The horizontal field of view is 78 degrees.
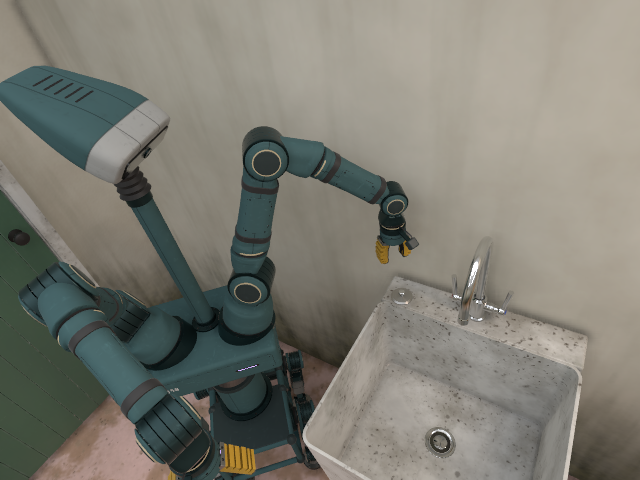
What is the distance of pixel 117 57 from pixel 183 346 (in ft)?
3.303

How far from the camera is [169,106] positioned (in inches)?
54.72

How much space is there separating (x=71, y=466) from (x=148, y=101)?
1915 mm

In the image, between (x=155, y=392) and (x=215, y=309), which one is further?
(x=215, y=309)

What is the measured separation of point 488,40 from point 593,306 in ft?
2.328

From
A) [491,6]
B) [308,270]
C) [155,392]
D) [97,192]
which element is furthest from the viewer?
[97,192]

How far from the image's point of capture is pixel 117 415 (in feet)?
6.727

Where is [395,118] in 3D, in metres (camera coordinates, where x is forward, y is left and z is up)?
(0.959, -0.182, 0.293)

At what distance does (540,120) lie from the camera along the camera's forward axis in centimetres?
79.3

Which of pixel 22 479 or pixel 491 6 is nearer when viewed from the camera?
pixel 491 6

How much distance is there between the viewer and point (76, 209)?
6.053ft

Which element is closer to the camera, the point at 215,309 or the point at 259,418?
the point at 215,309

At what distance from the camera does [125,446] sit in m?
1.923

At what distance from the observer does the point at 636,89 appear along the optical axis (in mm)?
682

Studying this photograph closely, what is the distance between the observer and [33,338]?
5.650ft

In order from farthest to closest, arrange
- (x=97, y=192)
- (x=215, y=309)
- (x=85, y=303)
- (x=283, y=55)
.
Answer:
1. (x=97, y=192)
2. (x=215, y=309)
3. (x=283, y=55)
4. (x=85, y=303)

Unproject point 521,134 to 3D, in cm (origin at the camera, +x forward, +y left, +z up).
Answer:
(83.0, -42.0, 22.0)

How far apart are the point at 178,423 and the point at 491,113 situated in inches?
31.75

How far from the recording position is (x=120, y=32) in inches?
50.23

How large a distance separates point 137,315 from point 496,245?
3.118 feet

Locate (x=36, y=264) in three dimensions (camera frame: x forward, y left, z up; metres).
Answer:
(1.657, 1.179, -0.102)

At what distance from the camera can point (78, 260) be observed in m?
1.788

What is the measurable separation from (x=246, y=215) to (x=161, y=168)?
95.5 centimetres
